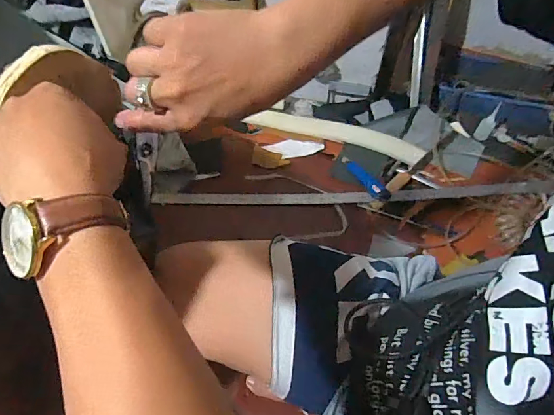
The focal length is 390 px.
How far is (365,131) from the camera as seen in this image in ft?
3.419

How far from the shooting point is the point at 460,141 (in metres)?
1.066

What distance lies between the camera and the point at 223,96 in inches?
11.84

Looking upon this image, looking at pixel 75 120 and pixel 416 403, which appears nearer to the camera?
pixel 75 120

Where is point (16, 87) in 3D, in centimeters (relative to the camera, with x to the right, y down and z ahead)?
(-19.3, -8.9, 28.0)

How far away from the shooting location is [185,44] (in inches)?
11.17

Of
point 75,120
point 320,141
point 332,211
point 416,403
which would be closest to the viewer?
point 75,120

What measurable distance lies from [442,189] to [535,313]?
2.290 feet

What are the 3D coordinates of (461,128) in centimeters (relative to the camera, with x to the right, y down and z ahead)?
(48.6, -20.8, 107.7)

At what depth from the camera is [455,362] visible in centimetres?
34.1

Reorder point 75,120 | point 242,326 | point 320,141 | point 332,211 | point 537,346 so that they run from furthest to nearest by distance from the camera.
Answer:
point 320,141 → point 332,211 → point 242,326 → point 537,346 → point 75,120

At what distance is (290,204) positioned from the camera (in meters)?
0.953

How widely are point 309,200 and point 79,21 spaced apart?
0.842 metres

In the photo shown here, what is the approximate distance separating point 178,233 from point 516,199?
77.4 centimetres

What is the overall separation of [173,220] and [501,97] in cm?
93.0

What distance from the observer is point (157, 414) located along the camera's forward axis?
6.58 inches

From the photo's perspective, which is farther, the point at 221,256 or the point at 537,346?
the point at 221,256

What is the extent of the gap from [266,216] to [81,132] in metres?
0.721

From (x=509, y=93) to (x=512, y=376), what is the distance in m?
1.036

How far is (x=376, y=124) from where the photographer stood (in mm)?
1059

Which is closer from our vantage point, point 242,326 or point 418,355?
point 418,355

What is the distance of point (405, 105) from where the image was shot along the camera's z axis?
1088 millimetres

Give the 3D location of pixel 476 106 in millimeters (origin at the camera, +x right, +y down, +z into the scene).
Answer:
(532, -269, 1092)
